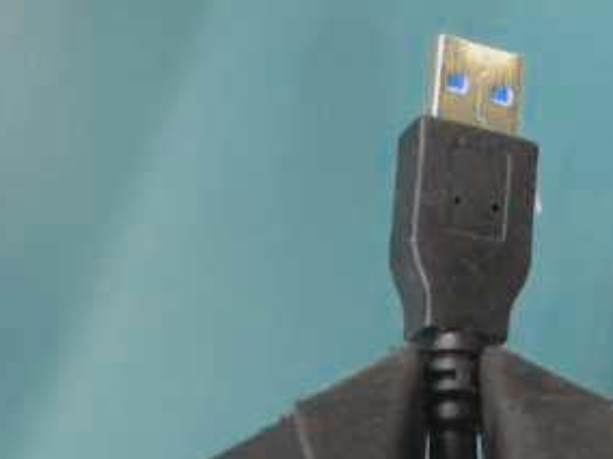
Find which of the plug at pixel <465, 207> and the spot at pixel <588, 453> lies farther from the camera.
plug at pixel <465, 207>
